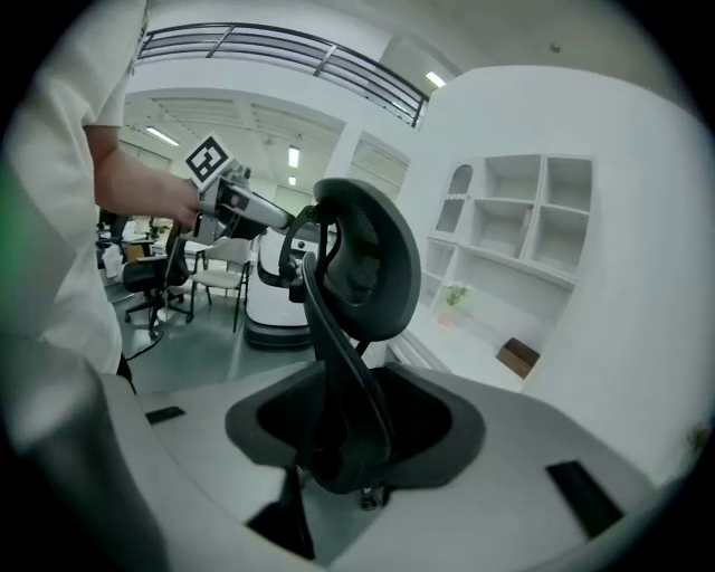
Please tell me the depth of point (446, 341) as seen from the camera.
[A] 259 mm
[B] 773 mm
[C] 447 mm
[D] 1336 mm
[B]

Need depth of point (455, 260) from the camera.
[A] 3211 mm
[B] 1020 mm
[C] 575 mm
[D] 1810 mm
[B]

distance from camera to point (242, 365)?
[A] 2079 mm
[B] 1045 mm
[B]

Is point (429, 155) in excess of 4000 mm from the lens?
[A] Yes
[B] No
[B]

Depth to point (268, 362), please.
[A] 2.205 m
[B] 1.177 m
[B]

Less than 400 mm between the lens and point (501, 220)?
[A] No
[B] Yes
[A]

